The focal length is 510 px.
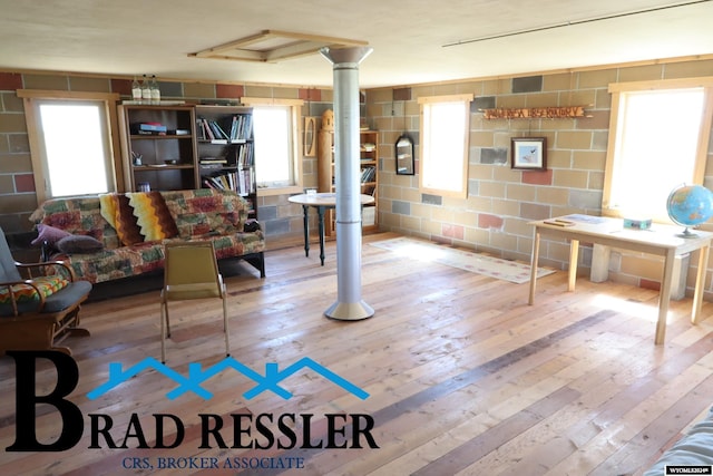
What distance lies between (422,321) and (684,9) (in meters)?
2.57

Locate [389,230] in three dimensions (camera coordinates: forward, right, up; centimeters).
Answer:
(756, 49, 12)

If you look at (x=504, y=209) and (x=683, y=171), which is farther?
(x=504, y=209)

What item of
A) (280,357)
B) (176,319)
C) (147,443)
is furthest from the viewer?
(176,319)

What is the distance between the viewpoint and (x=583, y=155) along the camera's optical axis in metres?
5.09

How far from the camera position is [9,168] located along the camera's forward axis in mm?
4895

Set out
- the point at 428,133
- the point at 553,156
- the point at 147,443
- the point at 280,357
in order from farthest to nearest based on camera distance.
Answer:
the point at 428,133, the point at 553,156, the point at 280,357, the point at 147,443

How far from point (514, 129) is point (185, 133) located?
3653 millimetres

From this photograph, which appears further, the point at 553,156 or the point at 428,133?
the point at 428,133

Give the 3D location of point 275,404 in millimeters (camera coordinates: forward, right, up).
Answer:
(2801, -445, -915)

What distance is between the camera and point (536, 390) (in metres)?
2.91

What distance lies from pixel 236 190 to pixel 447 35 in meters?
3.51

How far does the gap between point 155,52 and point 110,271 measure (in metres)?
1.87

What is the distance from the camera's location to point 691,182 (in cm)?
437

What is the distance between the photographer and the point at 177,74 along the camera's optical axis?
5254 millimetres

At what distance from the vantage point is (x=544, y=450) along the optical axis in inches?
93.1

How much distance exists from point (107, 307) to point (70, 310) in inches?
36.7

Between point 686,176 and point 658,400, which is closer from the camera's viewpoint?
point 658,400

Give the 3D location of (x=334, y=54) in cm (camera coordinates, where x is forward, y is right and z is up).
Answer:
(360, -15, 130)

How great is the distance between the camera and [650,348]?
11.4 feet

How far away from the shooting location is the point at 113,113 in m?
5.36

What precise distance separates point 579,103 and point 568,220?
143cm

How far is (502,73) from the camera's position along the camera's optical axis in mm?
5430
